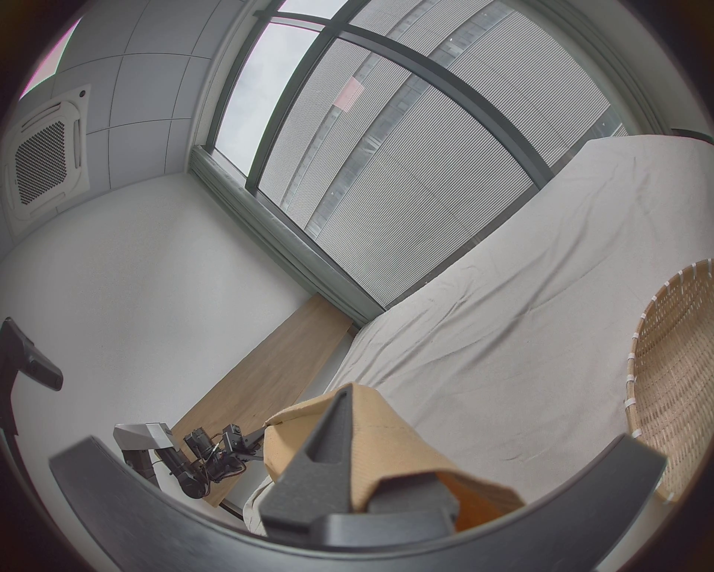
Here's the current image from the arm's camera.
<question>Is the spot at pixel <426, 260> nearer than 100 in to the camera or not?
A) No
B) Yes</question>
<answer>B)</answer>
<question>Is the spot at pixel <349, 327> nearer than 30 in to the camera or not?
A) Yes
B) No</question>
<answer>B)</answer>
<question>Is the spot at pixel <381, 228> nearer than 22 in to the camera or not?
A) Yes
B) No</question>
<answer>B)</answer>
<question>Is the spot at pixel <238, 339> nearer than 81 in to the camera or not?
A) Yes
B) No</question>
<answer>A)</answer>
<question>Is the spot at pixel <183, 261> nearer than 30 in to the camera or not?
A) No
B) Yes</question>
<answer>A)</answer>
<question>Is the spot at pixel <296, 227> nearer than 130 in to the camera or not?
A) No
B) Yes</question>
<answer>B)</answer>
